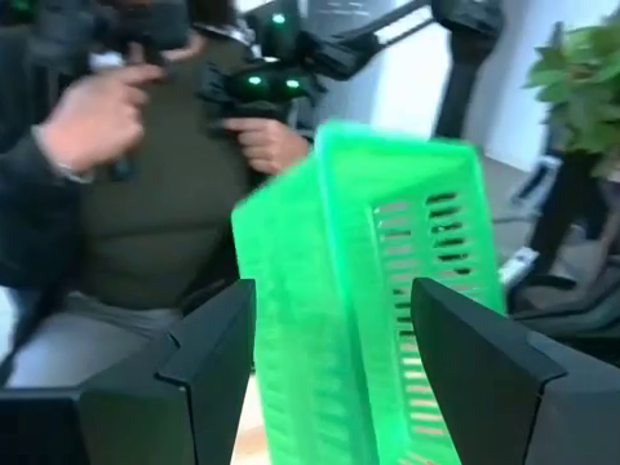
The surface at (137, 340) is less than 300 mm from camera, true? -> No.
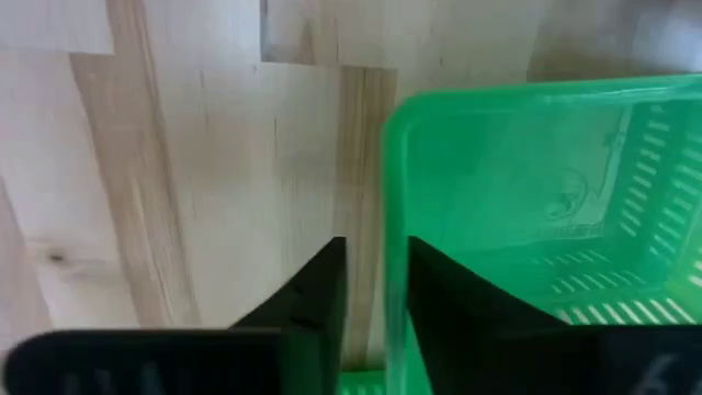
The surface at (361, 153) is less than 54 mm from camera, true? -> No.
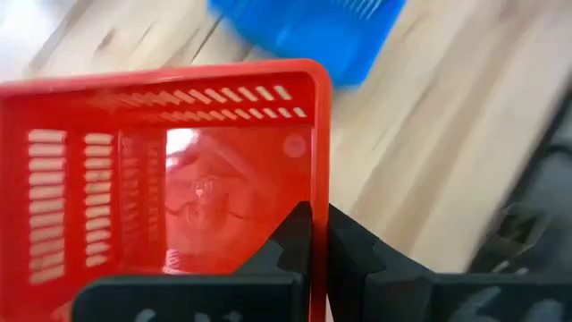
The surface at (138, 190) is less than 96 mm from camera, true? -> No.
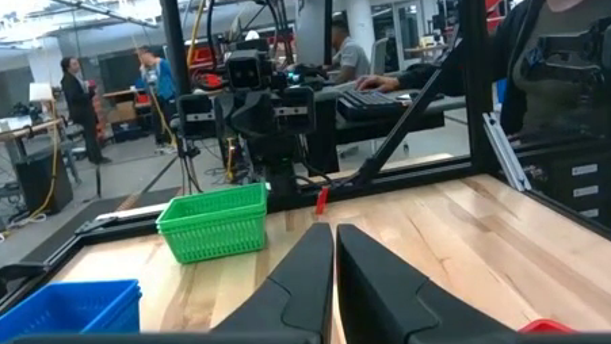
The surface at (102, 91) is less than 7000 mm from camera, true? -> Yes.
